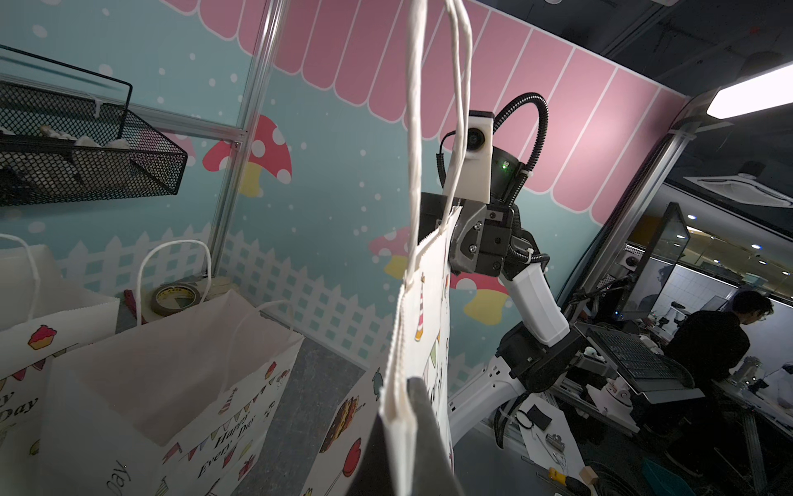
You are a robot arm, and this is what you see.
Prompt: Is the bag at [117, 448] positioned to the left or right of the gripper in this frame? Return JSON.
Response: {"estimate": "left"}

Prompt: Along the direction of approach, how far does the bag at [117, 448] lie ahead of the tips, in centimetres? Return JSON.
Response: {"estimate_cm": 8.0}

